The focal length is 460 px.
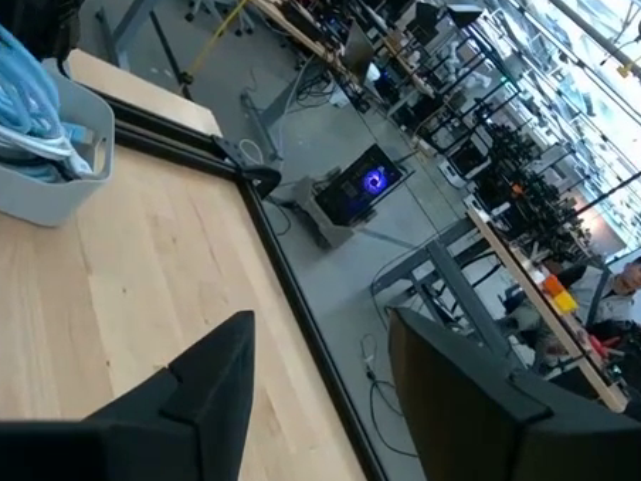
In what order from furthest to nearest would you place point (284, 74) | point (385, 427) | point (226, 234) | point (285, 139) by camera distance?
point (284, 74) > point (285, 139) > point (385, 427) > point (226, 234)

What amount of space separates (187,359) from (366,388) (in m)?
2.34

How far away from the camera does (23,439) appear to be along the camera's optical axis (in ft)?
0.10

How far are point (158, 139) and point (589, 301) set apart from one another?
2.87 metres

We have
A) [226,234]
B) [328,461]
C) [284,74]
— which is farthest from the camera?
[284,74]

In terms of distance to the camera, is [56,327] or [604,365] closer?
[56,327]

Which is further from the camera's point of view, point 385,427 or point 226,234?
point 385,427

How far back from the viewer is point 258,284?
62.7cm

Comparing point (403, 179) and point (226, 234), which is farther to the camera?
point (403, 179)

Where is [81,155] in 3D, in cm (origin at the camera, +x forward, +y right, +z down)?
(43.3, -23.9, -8.5)

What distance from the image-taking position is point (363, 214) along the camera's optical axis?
286.5cm

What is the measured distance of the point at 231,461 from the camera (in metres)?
0.08

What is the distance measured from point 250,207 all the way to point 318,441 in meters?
0.37

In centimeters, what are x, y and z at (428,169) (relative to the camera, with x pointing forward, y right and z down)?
(455.8, 104.0, -69.0)

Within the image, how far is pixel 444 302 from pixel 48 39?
294.7 centimetres

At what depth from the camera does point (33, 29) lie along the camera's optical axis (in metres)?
0.40

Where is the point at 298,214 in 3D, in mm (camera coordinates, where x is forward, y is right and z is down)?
(2898, -148, -162)

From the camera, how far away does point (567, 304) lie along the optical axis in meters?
2.50

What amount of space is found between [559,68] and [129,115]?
4832 mm

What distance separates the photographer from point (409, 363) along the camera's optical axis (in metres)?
0.09

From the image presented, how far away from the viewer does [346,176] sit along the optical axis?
2705mm

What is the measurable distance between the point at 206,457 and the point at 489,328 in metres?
2.77

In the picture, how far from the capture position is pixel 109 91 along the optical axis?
62.6 centimetres
